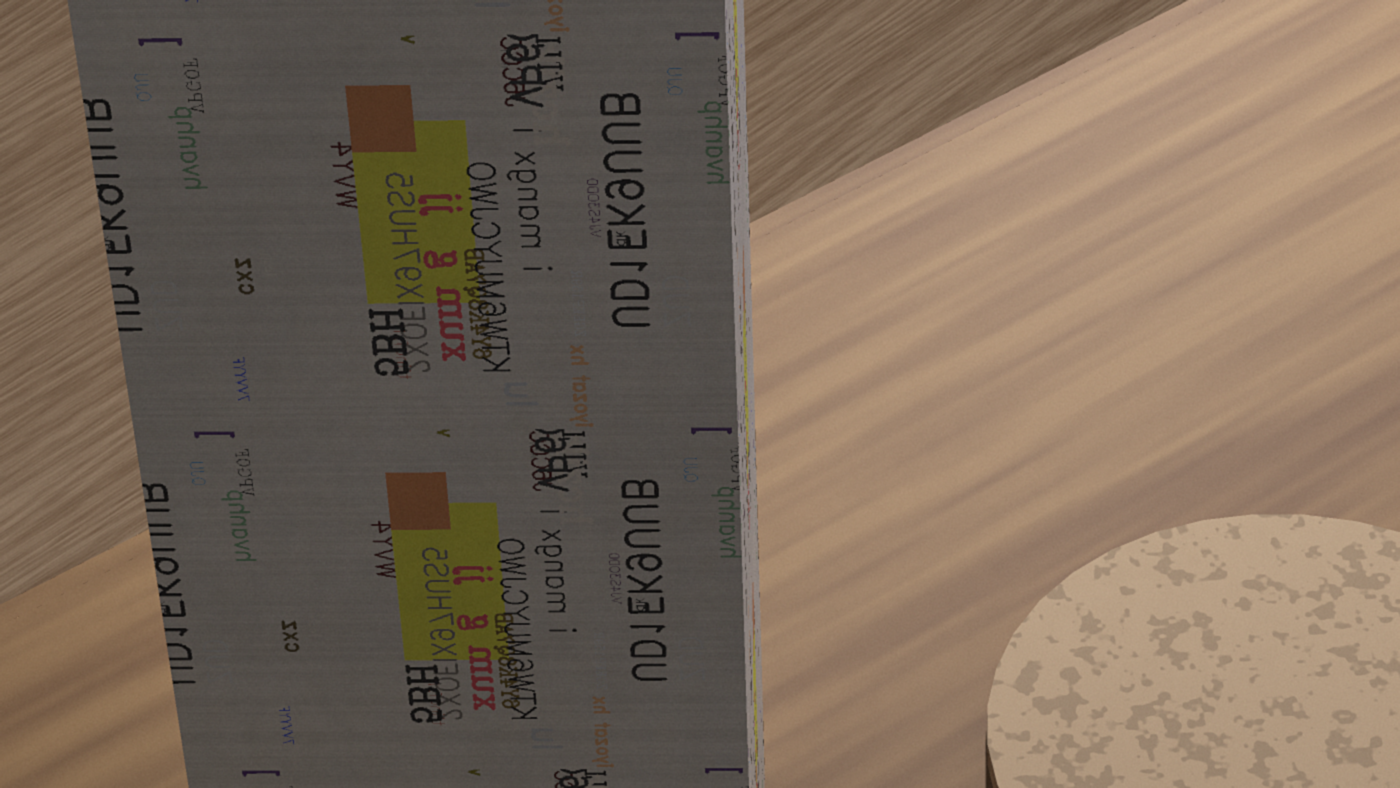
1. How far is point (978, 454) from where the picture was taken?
707mm.
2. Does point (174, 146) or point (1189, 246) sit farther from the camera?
Point (1189, 246).
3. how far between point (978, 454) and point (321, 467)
206mm.
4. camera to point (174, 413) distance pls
515mm.
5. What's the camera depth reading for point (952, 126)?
767mm.
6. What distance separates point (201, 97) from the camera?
484mm.
